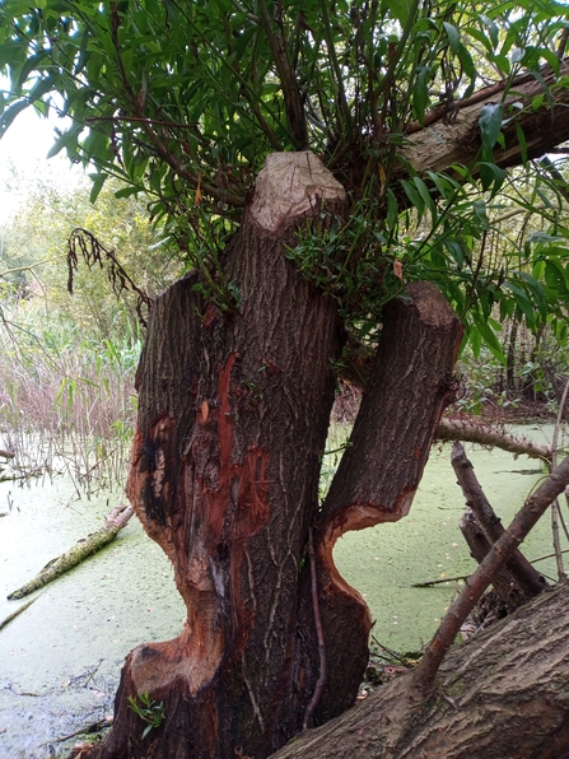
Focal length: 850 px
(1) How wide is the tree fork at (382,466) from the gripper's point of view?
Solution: 15 cm
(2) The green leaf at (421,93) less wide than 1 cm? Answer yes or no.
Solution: no
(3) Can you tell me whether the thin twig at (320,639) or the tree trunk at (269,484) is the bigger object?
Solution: the tree trunk
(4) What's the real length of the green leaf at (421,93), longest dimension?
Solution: 10 cm
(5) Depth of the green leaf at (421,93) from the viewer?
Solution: 145 cm
